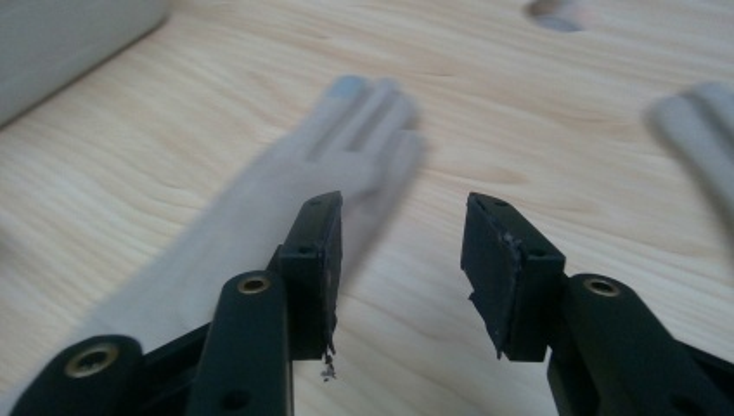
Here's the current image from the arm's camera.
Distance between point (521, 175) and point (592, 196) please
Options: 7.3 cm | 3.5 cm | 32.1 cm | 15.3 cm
3.5 cm
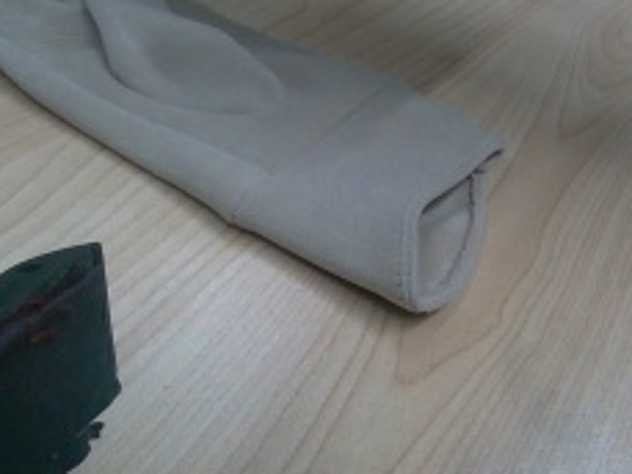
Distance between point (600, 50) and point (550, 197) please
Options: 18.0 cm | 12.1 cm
12.1 cm
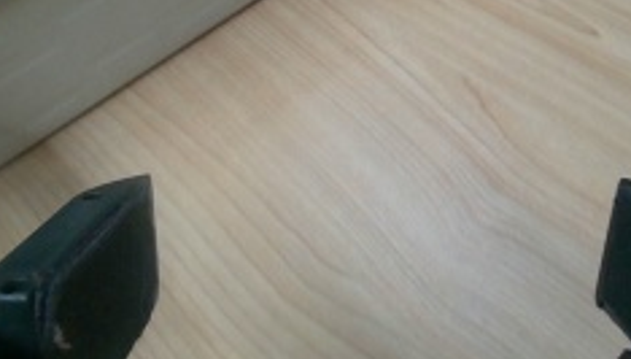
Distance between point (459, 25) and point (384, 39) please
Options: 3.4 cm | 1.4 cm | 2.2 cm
3.4 cm
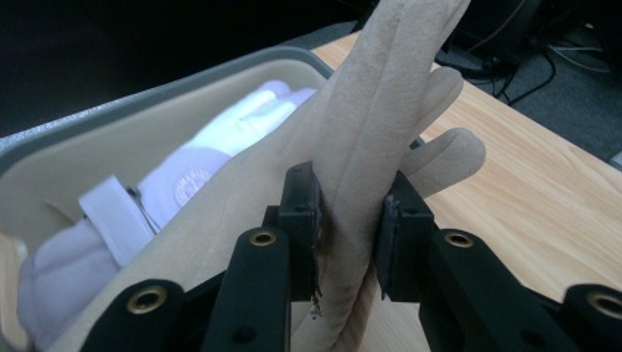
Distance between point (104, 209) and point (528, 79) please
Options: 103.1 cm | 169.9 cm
169.9 cm
